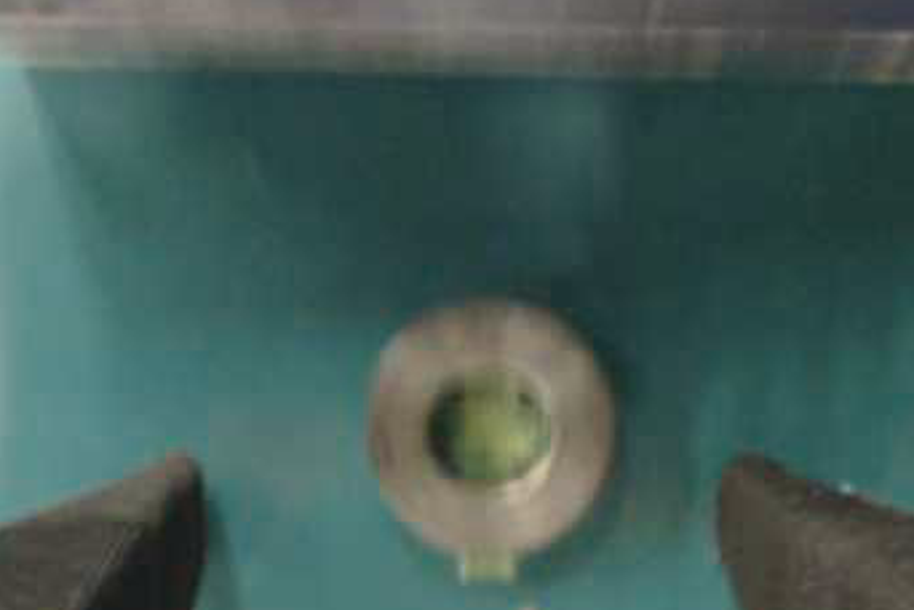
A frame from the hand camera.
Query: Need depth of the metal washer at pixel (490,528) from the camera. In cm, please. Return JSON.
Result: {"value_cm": 16.7}
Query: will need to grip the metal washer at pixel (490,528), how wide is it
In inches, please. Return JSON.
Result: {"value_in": 0.9}
